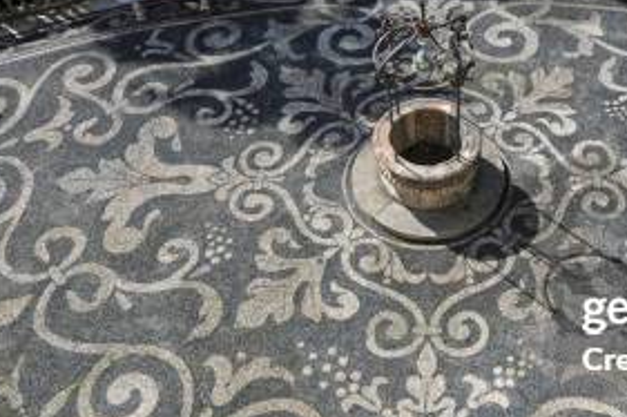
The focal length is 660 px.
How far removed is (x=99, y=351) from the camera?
10057mm

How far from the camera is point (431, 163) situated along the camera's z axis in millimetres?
11198

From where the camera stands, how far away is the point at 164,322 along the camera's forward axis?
10204 millimetres

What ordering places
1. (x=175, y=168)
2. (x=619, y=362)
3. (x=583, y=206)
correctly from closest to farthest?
(x=619, y=362) < (x=583, y=206) < (x=175, y=168)

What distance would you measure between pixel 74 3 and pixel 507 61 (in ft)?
32.3

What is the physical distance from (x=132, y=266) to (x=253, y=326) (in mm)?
2311

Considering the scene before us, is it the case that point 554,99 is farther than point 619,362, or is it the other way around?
point 554,99

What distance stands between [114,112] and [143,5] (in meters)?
3.55

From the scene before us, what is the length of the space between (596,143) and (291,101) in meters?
5.83

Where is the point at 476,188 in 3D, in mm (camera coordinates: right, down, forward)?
(2774, -342, 10778)

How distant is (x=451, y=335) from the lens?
927 cm

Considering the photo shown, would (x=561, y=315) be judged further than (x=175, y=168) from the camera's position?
No

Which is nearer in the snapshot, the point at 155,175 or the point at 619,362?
the point at 619,362

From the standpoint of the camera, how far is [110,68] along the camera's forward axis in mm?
14234

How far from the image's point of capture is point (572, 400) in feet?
27.5

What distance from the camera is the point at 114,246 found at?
36.9 ft

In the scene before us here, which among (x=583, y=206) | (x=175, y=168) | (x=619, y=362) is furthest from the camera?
(x=175, y=168)

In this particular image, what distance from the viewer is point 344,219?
10929 millimetres

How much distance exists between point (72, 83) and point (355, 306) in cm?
785

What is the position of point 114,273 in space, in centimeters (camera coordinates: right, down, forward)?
(-295, 97, 1091)

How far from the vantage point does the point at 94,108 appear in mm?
13450

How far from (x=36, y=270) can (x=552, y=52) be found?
10.1 m

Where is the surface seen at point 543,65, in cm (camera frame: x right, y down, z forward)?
(466, -290, 1259)
